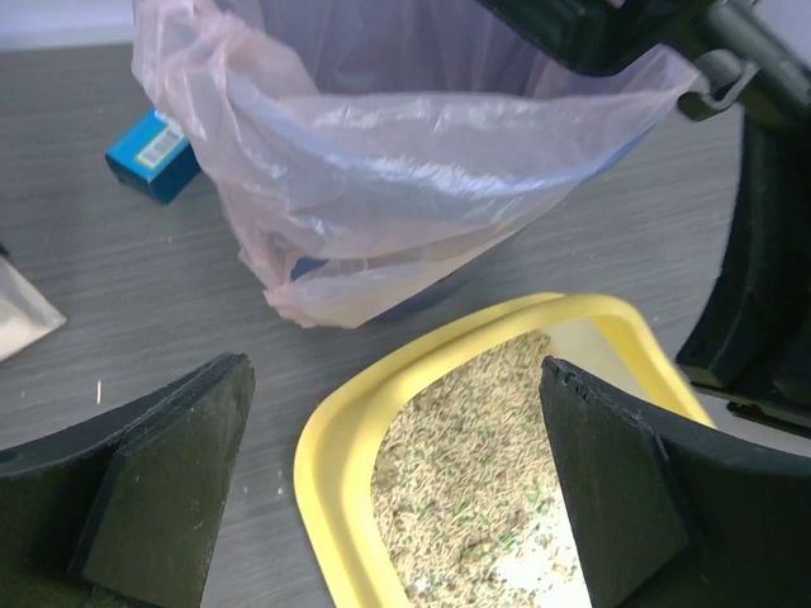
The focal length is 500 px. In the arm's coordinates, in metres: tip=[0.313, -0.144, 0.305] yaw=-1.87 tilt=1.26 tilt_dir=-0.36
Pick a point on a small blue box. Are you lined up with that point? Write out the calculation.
Small blue box: pixel (155, 155)
Where the gripper would land if lowered straight down: (354, 429)
Gap right in the image ~ -0.169 m
Gap up in the image ~ 0.239 m
Image right, in the arm's axes = (cos(yaw), sin(yaw)) = (cos(-1.87), sin(-1.87)) = (-0.295, -0.956)
Image up, in the arm's axes = (-sin(yaw), cos(yaw)) = (0.956, -0.295)
Move = gap right * image right + gap up * image up = -0.169 * (-0.295, -0.956) + 0.239 * (0.956, -0.295) = (0.278, 0.091) m
Goal = tip + move = (0.313, -0.144) + (0.278, 0.091) = (0.591, -0.053) m
Length of the move = sqrt(0.278**2 + 0.091**2) = 0.293 m
Lined up (within 0.02 m)? 0.293 >= 0.02, so no
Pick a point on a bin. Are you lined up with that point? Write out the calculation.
Bin: pixel (380, 165)
Where the gripper would land if lowered straight down: (354, 429)
Gap right in the image ~ -0.006 m (measured in the arm's xy plane; from this camera angle, the point appears right of the landing spot)
Gap up in the image ~ 0.076 m
Image right, in the arm's axes = (cos(yaw), sin(yaw)) = (cos(-1.87), sin(-1.87)) = (-0.295, -0.956)
Image up, in the arm's axes = (-sin(yaw), cos(yaw)) = (0.956, -0.295)
Move = gap right * image right + gap up * image up = -0.006 * (-0.295, -0.956) + 0.076 * (0.956, -0.295) = (0.074, -0.017) m
Goal = tip + move = (0.313, -0.144) + (0.074, -0.017) = (0.387, -0.161) m
Length of the move = sqrt(0.074**2 + (-0.017)**2) = 0.076 m
Lined up (within 0.02 m)? 0.076 >= 0.02, so no
